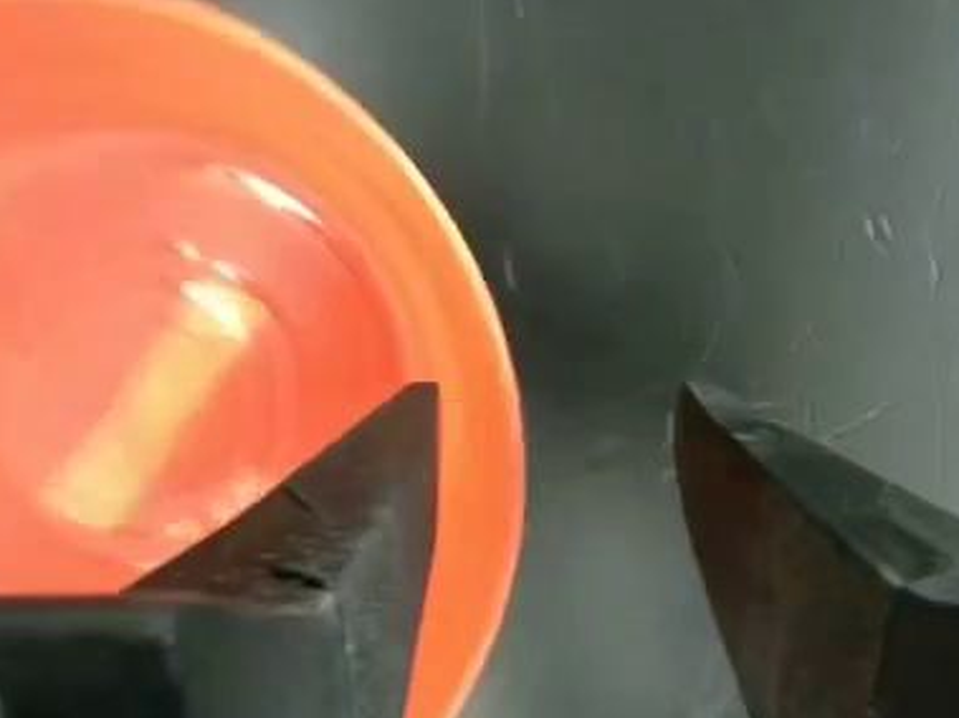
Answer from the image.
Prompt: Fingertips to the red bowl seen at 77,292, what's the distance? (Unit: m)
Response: It measures 0.084 metres.

